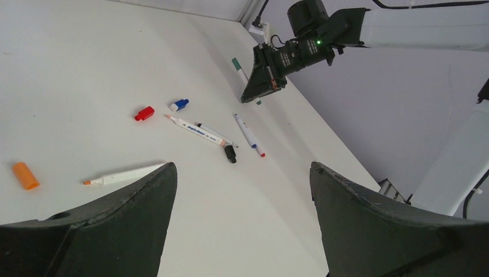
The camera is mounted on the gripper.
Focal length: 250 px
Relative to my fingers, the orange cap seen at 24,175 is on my left.
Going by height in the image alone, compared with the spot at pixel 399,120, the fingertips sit lower.
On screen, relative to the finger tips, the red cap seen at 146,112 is higher.
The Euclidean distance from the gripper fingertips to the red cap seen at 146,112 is 29.9 cm.
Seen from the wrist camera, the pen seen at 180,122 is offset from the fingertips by 11.0 cm left.
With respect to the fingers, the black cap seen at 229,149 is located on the left.
